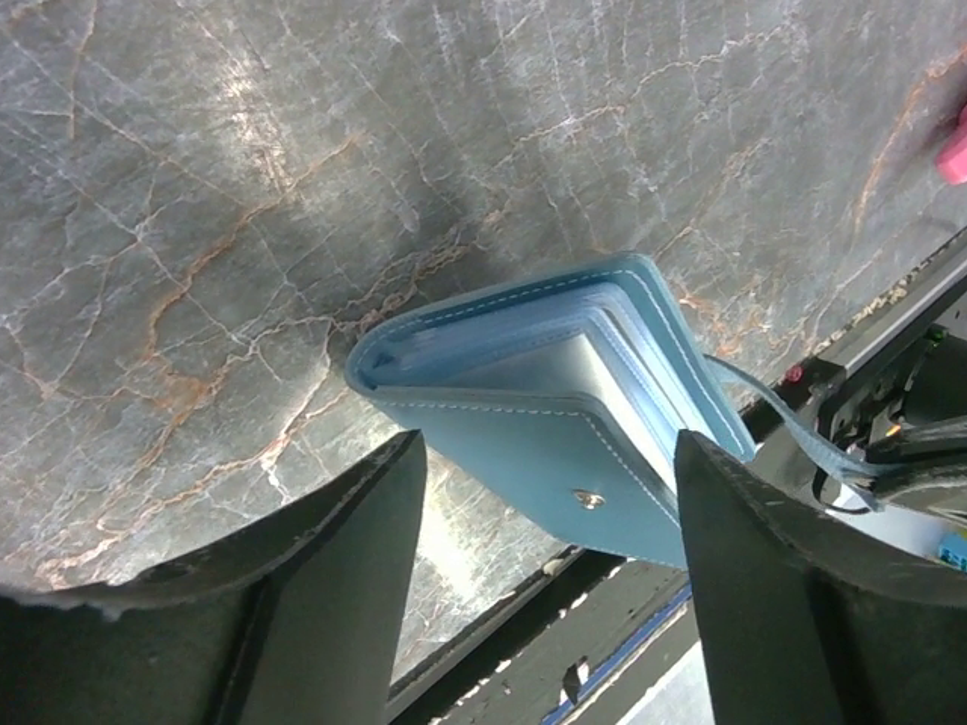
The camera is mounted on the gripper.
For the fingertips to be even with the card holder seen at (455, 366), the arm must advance 1.5 centimetres.
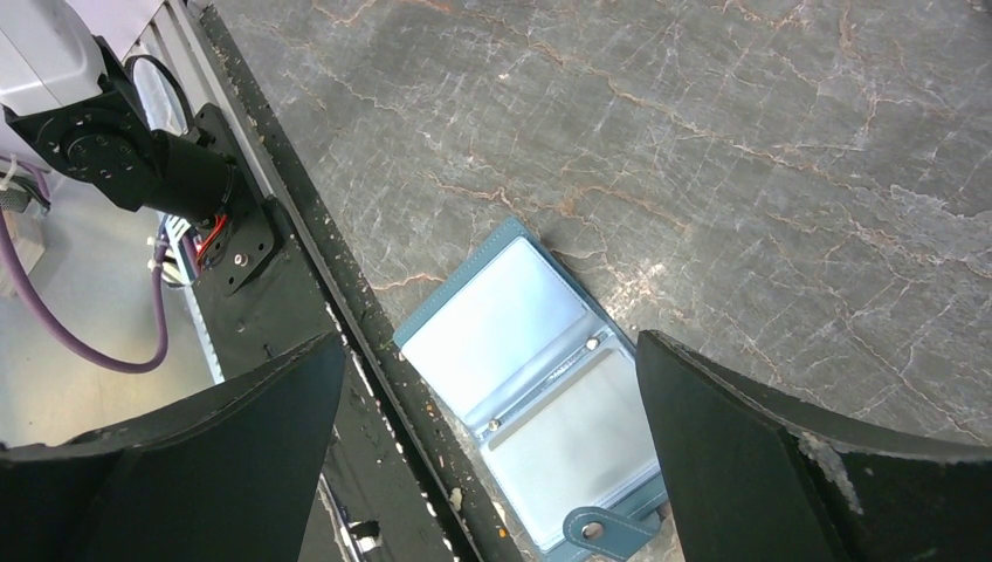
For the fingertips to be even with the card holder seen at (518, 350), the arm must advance 6.0 centimetres.
